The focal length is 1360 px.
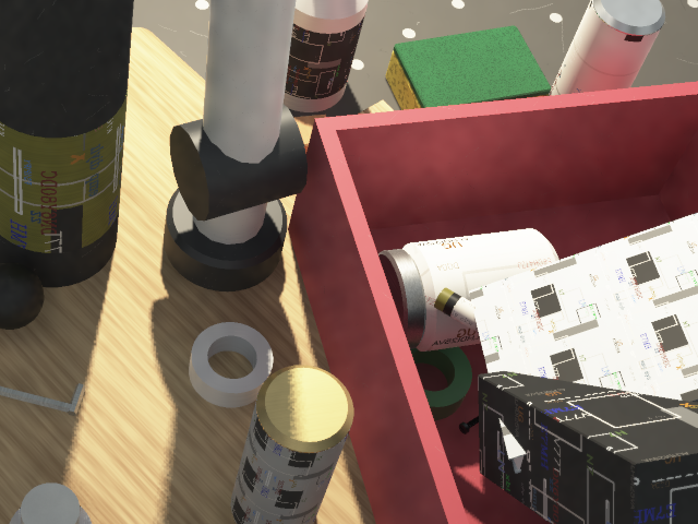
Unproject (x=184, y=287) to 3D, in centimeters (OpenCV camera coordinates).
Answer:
(-11.1, 1.7, 91.3)

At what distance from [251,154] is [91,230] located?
0.119 m

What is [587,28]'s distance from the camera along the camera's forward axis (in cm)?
96.7

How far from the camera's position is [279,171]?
33.23 inches

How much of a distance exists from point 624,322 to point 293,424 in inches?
7.80

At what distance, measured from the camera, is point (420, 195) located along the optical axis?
3.106 ft

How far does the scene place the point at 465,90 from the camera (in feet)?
3.334

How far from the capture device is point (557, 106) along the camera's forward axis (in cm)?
90.4

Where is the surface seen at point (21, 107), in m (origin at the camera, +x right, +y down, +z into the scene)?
(-0.182, -0.086, 0.750)

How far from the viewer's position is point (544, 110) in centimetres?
90.2

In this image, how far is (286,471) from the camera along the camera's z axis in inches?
28.86

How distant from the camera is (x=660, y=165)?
3.279 ft

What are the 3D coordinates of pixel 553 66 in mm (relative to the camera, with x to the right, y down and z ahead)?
(165, -158, 1100)

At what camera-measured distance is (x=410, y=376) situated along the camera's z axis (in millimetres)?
764

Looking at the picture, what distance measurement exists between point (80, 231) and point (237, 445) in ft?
0.549

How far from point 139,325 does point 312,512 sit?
0.184m

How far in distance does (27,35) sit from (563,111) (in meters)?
0.372

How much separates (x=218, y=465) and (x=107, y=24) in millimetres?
286
